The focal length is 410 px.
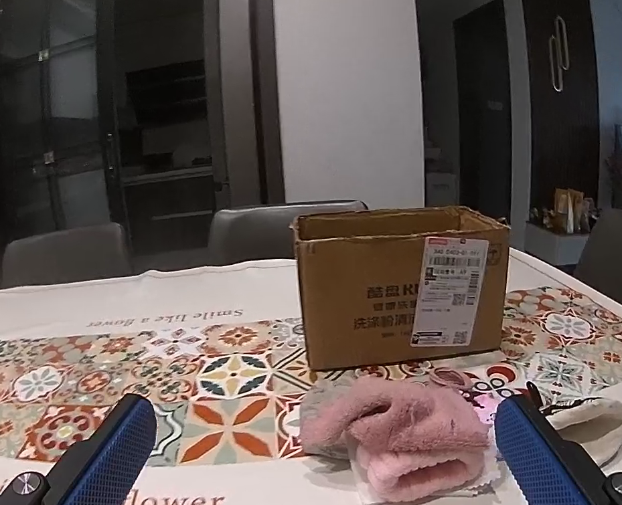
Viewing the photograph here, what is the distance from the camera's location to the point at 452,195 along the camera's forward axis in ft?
12.208

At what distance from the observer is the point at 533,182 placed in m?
2.504

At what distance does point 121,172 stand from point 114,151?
10.3 cm

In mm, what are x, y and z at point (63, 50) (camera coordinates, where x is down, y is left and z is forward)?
(-944, 1135, 1473)

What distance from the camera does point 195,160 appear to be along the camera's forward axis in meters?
3.637

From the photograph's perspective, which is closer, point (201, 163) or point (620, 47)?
point (620, 47)

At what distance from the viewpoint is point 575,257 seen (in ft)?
7.357

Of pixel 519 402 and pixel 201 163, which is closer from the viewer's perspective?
pixel 519 402

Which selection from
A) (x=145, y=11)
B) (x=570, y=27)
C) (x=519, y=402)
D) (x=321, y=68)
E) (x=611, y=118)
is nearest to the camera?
(x=519, y=402)

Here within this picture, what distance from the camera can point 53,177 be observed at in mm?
1634

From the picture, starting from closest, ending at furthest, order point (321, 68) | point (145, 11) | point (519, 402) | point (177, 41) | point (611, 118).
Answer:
point (519, 402)
point (321, 68)
point (611, 118)
point (145, 11)
point (177, 41)

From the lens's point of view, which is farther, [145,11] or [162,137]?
[162,137]

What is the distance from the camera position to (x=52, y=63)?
1484 millimetres

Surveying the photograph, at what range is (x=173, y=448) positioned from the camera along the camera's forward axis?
0.330 meters

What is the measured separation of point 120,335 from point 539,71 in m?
2.845

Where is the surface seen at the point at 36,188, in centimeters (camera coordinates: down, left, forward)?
(-32.4, 130.8, 163.5)

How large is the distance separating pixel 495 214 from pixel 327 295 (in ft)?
10.164

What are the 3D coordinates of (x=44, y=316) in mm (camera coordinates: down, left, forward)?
(110, 504, 652)

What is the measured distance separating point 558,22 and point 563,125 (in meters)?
0.762

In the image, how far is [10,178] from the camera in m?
1.602

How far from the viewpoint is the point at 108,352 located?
1.693 ft

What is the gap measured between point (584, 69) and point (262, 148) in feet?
7.956

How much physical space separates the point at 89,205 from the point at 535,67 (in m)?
2.777
